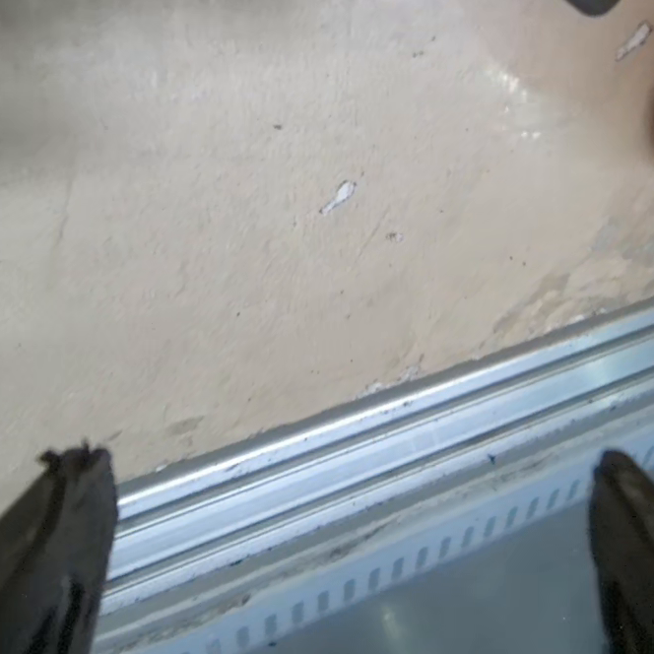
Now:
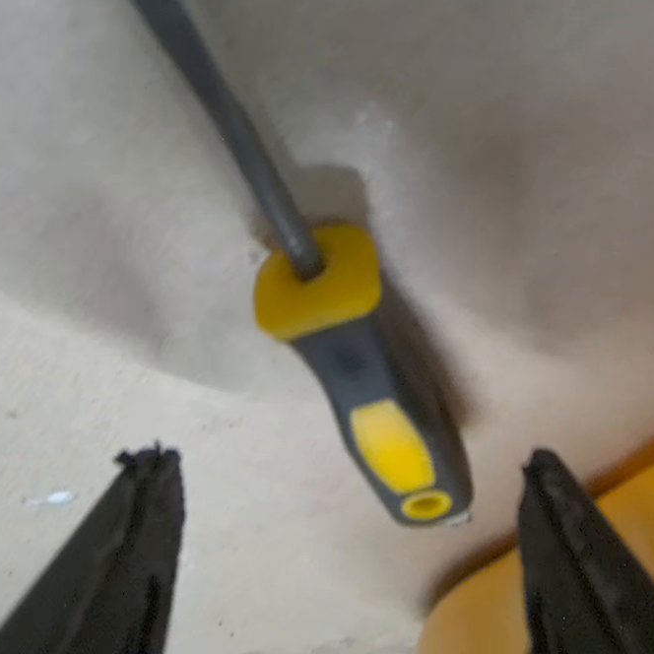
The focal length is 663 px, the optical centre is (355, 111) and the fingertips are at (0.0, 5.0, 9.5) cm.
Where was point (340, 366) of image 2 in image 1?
out of view
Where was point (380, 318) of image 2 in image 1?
out of view
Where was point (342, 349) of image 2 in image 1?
out of view
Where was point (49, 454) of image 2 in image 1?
[319, 152]
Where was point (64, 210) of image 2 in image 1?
out of view
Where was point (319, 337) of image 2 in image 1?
out of view
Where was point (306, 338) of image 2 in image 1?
out of view
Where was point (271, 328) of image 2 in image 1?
out of view
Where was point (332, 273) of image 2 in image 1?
out of view
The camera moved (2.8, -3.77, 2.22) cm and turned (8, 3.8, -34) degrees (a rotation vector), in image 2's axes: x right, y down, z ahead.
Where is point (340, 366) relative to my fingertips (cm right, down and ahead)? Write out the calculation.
In image 1: out of view, so can't triangulate
Depth by eye ≈ 8.6 cm
Right of the camera ≈ -0.2 cm
Down from the camera ≈ 3.1 cm
Offset = (right, down, depth) − fingertips = (-0.2, 3.1, 8.6) − (0.0, 5.0, 9.5) = (-0.2, -1.9, -0.9) cm
If I closed now, would that point be between the fingertips? no
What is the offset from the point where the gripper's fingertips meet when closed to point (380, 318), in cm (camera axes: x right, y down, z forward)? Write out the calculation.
In image 1: out of view, so can't triangulate
Depth by eye ≈ 8.7 cm
Right of the camera = (x − centre x) × depth ÷ focal length = (380 − 355) × 8.7 ÷ 663 = 0.3 cm
Down from the camera = (y − centre y) × depth ÷ focal length = (318 − 111) × 8.7 ÷ 663 = 2.7 cm
Offset = (right, down, depth) − fingertips = (0.3, 2.7, 8.7) − (0.0, 5.0, 9.5) = (0.3, -2.3, -0.8) cm
If I closed now, would that point be between the fingertips? no
